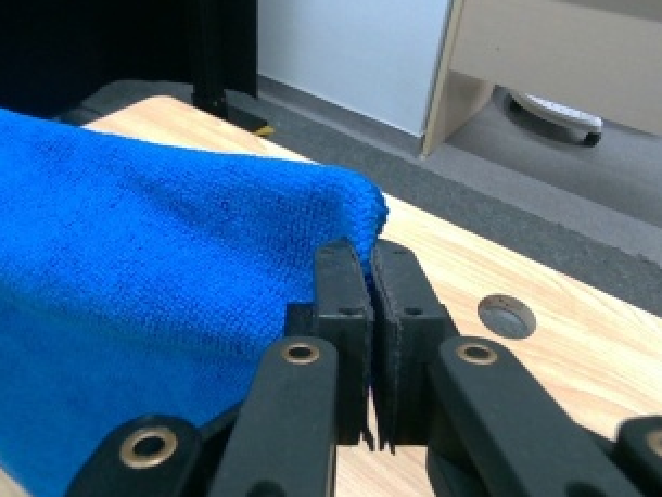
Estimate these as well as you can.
- For the log: distance between the hem located at (370, 209) and pixel (211, 189)? Roughly is fine. Write numbers in words.
- Five centimetres.
- Pixel (422, 233) and the hem located at (370, 209): which is further from the camera?
- Pixel (422, 233).
- Which is the more distant of pixel (211, 189) and pixel (500, 64)?
- Pixel (500, 64).
- Between pixel (352, 296) and pixel (548, 18), how much farther out is the latter? Roughly is fine. Write numbers in words.
- One hundred seventeen centimetres.
